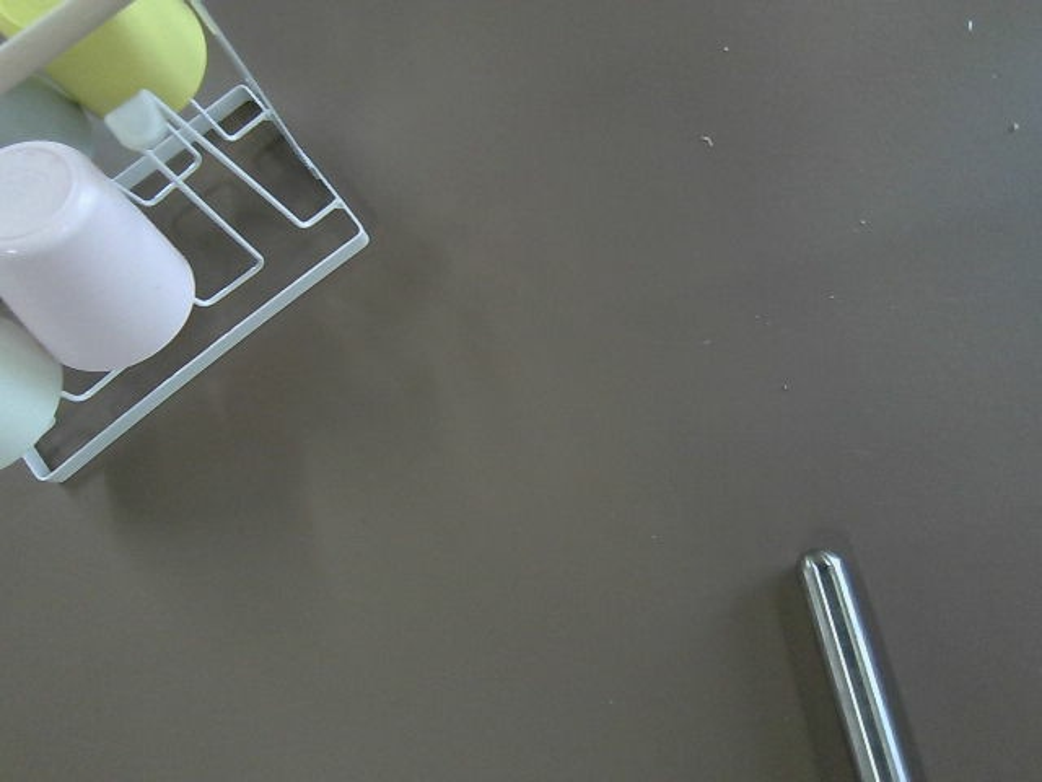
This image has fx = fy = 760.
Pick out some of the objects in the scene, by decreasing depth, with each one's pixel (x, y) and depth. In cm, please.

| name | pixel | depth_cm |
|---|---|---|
| white wire cup rack | [274, 251] | 45.2 |
| yellow plastic cup | [157, 46] | 36.1 |
| shiny metal rod | [870, 729] | 35.9 |
| white plastic cup | [30, 380] | 34.2 |
| white plastic cup | [83, 271] | 30.7 |

